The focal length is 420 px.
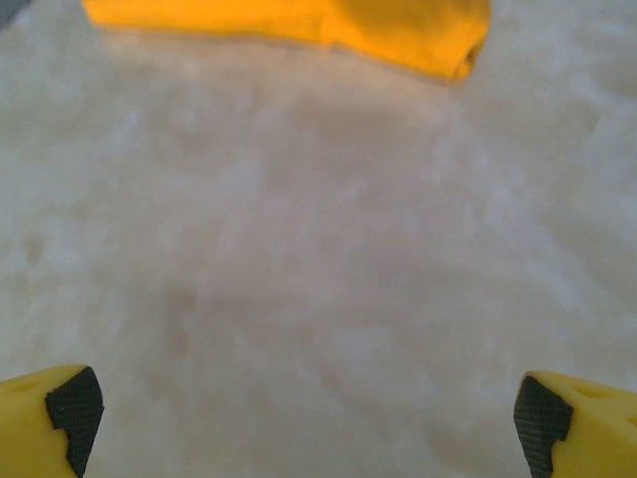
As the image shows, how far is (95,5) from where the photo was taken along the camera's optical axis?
221 mm

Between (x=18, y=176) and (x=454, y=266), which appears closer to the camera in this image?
(x=454, y=266)

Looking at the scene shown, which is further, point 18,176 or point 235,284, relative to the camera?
point 18,176

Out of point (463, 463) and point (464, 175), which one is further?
point (464, 175)

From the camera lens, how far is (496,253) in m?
0.167

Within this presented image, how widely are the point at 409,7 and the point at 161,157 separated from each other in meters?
0.132

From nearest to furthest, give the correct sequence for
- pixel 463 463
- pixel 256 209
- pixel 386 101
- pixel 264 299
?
1. pixel 463 463
2. pixel 264 299
3. pixel 256 209
4. pixel 386 101

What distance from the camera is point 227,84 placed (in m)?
0.216

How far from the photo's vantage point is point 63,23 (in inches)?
9.62

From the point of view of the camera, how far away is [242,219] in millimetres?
175

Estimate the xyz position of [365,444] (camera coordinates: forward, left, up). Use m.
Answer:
(0.133, -0.015, -0.065)

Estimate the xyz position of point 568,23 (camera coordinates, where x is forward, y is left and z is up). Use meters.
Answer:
(0.240, -0.142, 0.122)

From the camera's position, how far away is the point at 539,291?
160 mm

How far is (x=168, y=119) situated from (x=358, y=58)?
0.106 m

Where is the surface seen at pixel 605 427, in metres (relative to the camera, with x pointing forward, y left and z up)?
(0.069, -0.047, -0.031)

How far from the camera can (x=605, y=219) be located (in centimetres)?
17.5

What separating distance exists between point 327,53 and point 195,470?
0.204 metres

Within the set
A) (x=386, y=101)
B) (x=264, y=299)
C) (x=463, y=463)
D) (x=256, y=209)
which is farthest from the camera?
(x=386, y=101)

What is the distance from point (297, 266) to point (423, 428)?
7.2 cm

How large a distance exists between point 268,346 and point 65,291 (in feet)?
0.275

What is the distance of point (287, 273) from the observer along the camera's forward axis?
6.42 inches

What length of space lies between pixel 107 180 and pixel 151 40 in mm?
100

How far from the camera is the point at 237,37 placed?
236 millimetres
